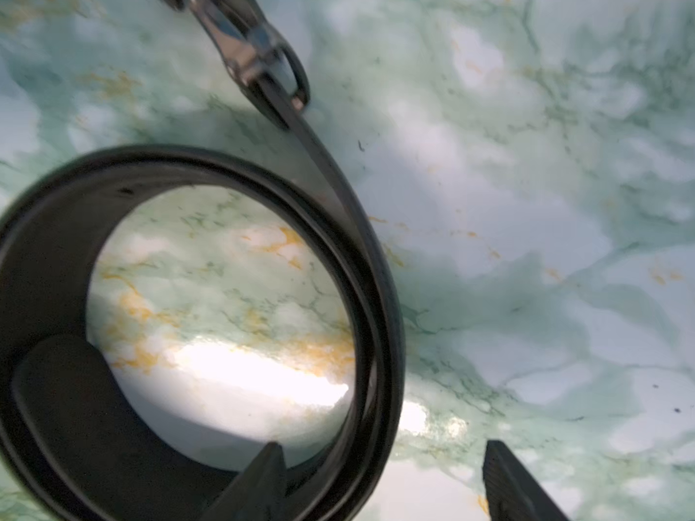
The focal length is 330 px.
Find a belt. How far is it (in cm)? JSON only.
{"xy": [176, 515], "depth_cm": 12.9}
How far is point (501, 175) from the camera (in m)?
0.131
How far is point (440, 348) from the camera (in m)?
0.140
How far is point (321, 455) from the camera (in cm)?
14.2
